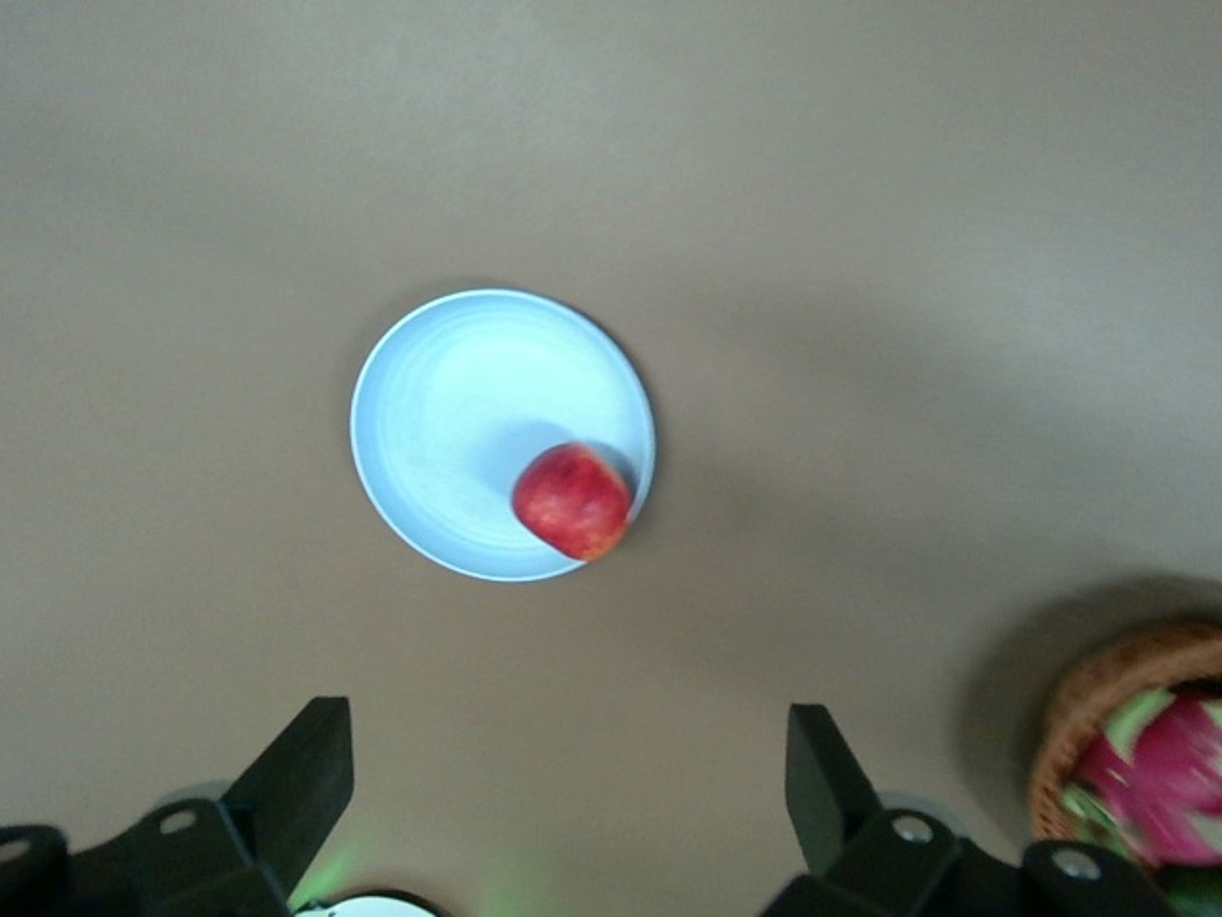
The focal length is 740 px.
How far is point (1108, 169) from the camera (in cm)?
42.4
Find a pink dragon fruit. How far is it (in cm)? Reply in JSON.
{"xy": [1142, 793], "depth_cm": 45.0}
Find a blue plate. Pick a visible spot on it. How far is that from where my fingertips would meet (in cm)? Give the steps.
Where the fingertips would meet: pixel (570, 746), depth ≈ 16.4 cm
Blue plate: pixel (489, 377), depth ≈ 48.7 cm
Ahead = object depth − fingertip depth = 48.7 − 16.4 = 32.3 cm
Right of the fingertips ≈ -7.3 cm
Down from the fingertips ≈ -12.1 cm
Distance = √(ahead² + right² + down²) = √(32.3² + (-7.3)² + (-12.1)²) = 35.3 cm
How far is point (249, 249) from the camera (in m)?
0.48
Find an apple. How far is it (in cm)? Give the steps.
Location: (569, 497)
Edge pixels: (533, 461), (616, 543)
Size in the image = √((616 − 533)² + (543 − 461)²) = 117 px
Real size ≈ 7.5 cm
Depth = focal length × real size / size in the image = 740 × 7.5 / 117 = 47.4 cm
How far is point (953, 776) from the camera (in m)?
0.57
